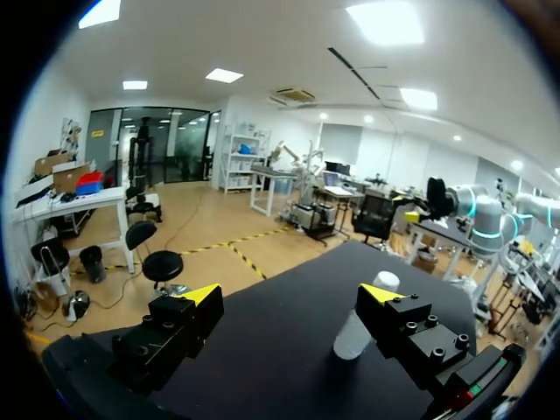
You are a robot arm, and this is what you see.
Where along the depth axis is the spot at [424, 153], counting from the camera? Reply in plain English.
Depth: 2.98 m.

Is the spot at [290, 246] or the bottle located at [353, 332] the nearer one? Reply in plain English.
It's the bottle located at [353, 332].

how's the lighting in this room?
bright, from ceiling lights

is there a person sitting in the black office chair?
no, it's empty

Find which of the spot at [323, 174] and the spot at [400, 168] lies farther from the camera. Reply in plain English.
The spot at [400, 168] sits farther back.

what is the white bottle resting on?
the white bottle is on the dark tabletop.

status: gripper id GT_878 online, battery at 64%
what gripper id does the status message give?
the gripper id is GT_878.

Compared with the spot at [163, 85], is the spot at [227, 66] closer to the camera?
Yes.

